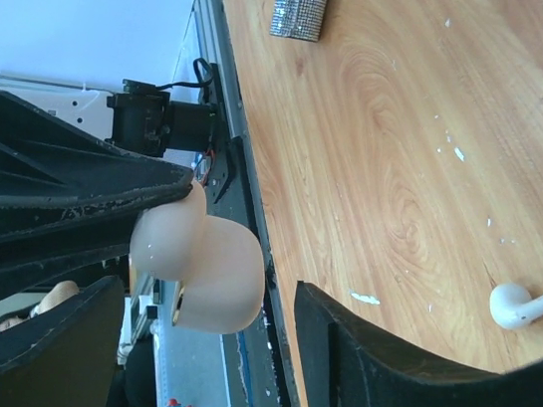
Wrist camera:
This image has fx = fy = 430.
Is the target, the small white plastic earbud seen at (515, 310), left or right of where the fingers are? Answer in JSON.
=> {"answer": "right"}
